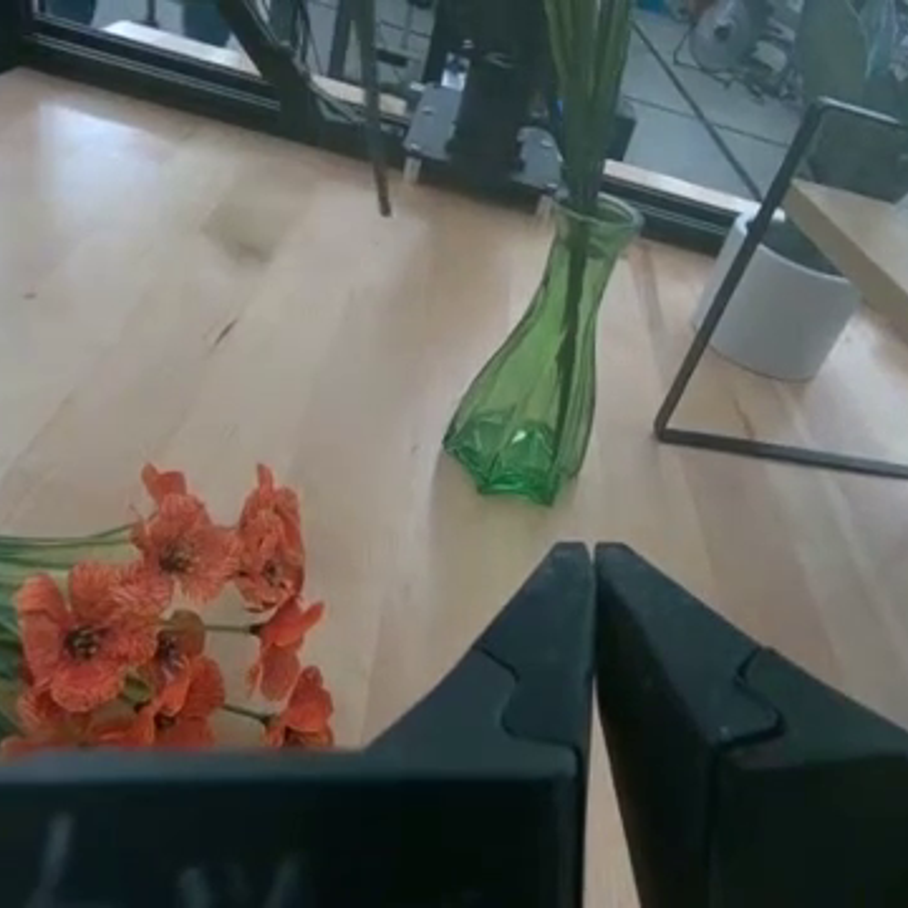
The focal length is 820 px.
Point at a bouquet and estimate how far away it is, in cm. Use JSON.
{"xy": [49, 629], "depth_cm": 19.8}
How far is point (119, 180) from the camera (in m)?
0.49
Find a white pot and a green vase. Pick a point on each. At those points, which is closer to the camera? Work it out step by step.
White pot: pixel (793, 303), depth ~ 50.5 cm
Green vase: pixel (525, 414), depth ~ 35.7 cm
Compare the depths: 35.7 < 50.5
Closer: green vase
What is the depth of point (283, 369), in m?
0.39
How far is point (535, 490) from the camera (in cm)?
36.5
